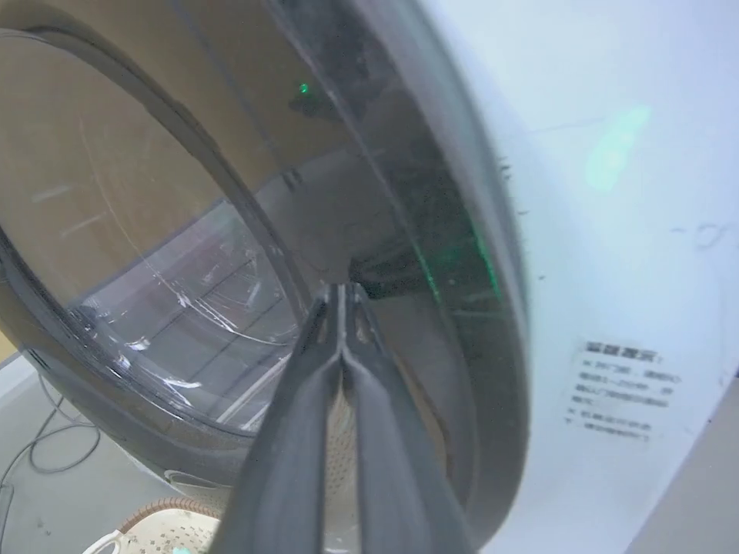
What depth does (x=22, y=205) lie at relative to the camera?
0.867ft

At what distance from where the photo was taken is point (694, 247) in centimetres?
11.6

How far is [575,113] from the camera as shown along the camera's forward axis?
0.109 m

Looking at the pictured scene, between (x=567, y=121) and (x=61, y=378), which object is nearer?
(x=567, y=121)

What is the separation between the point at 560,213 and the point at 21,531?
36.59 inches

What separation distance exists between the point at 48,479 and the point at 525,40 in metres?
0.972

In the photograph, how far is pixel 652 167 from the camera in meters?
0.110

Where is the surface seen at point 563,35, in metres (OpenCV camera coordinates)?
(0.051, -0.063, 0.101)

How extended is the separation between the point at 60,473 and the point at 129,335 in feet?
1.909

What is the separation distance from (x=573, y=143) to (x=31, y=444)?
1.070 meters

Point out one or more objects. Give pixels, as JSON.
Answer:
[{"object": "washing machine door", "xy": [74, 230]}]

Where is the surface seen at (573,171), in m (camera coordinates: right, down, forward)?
(0.060, -0.031, 0.116)

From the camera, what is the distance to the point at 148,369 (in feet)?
1.132

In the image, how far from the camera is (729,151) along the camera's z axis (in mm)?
102

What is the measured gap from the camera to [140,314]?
35.0 cm

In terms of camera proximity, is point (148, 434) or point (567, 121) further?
point (148, 434)

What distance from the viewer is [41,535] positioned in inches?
22.39

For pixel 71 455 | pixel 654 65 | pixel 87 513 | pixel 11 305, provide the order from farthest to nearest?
1. pixel 71 455
2. pixel 87 513
3. pixel 11 305
4. pixel 654 65
